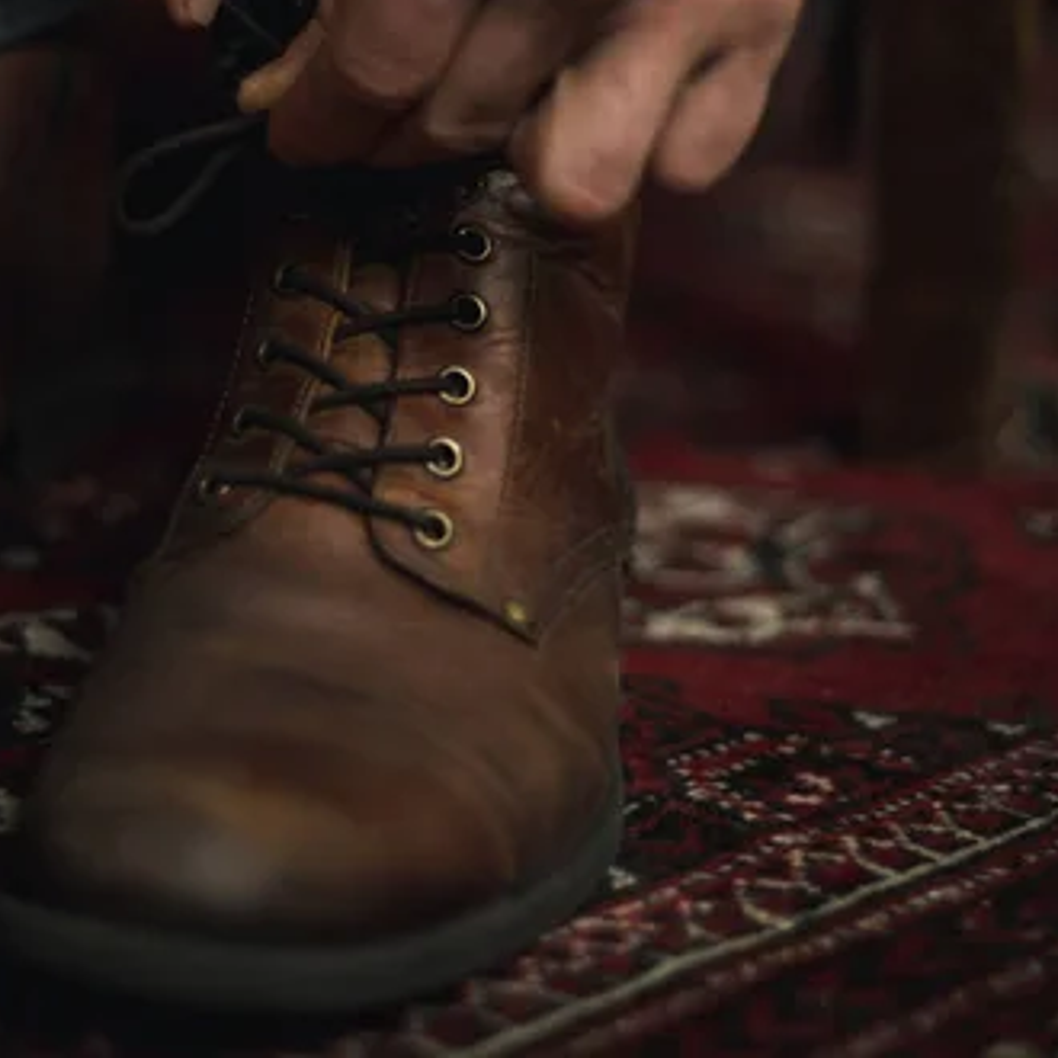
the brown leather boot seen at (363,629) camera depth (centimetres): 56.7
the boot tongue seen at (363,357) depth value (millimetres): 606
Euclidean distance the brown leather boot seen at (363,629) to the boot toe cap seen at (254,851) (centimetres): 7.2
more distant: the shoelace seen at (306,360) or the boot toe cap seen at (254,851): shoelace
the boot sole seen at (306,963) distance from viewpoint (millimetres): 503
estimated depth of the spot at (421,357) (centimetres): 60.3
